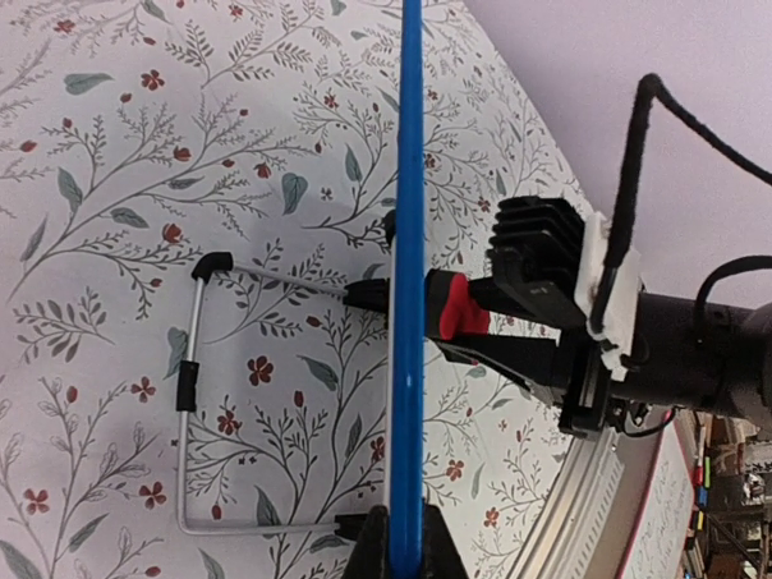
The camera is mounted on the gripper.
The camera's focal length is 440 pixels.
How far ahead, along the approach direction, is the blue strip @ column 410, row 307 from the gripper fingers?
Around 9 mm forward.
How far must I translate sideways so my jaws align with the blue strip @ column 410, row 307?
1 mm right, approximately.
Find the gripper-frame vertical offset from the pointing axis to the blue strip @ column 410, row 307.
Jog 52 mm up.
